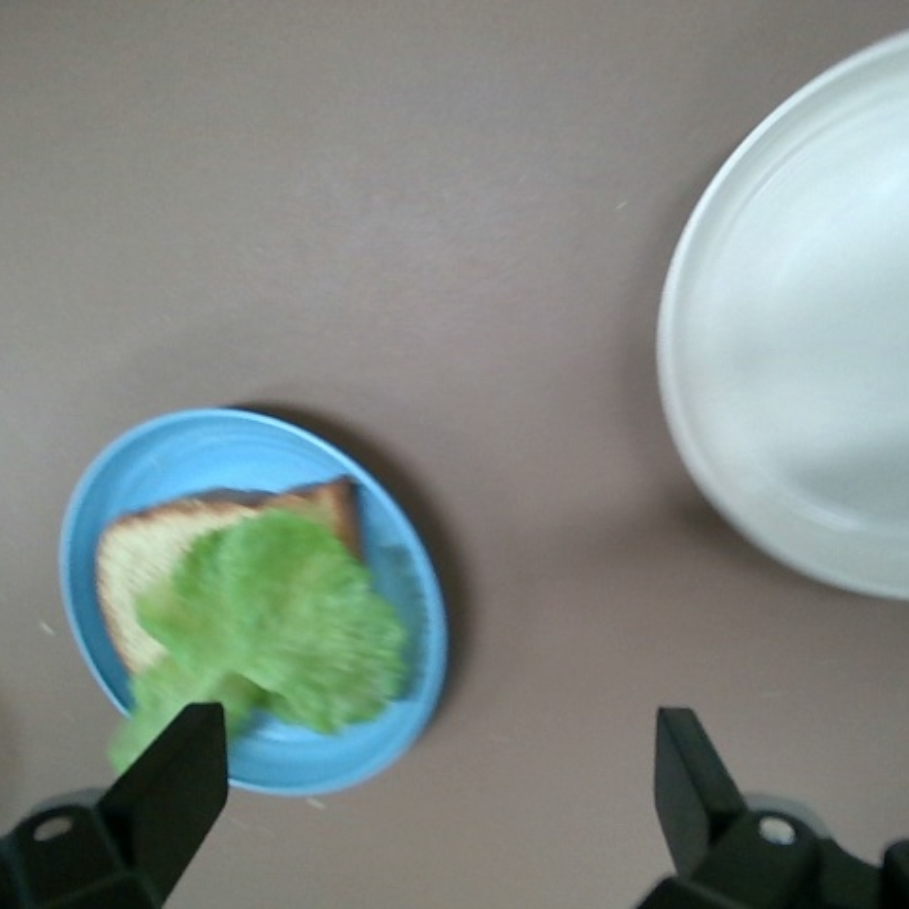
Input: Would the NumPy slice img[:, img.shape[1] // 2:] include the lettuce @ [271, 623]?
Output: no
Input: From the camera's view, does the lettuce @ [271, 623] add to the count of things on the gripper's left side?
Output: yes
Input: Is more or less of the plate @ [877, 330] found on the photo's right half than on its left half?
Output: more
